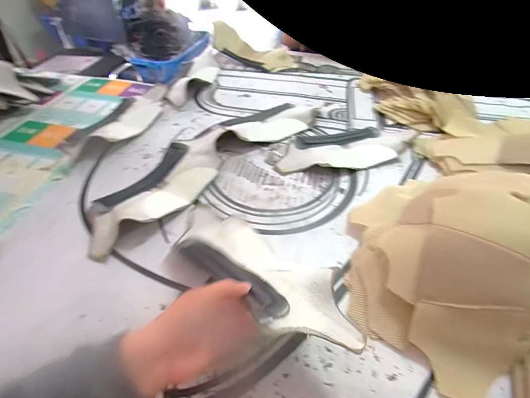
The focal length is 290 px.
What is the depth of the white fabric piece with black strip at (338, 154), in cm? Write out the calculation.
Edges: (278, 161), (405, 148)
True size ~ 29.4 cm
Apparent size = sqrt((405 - 278)**2 + (161 - 148)**2) = 128 px
Distance from the camera = focal length * true size / apparent size = 290 * 29.4 / 128 = 66.6 cm
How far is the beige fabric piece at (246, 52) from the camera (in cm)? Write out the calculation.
Edges: (213, 32), (296, 67)
True size ~ 31.5 cm
Apparent size = sqrt((296 - 213)**2 + (67 - 32)**2) = 90 px
Distance from the camera = focal length * true size / apparent size = 290 * 31.5 / 90 = 101.5 cm
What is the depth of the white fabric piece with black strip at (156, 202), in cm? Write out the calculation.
Edges: (92, 230), (225, 130)
True size ~ 32.3 cm
Apparent size = sqrt((225 - 92)**2 + (230 - 130)**2) = 166 px
Distance from the camera = focal length * true size / apparent size = 290 * 32.3 / 166 = 56.4 cm
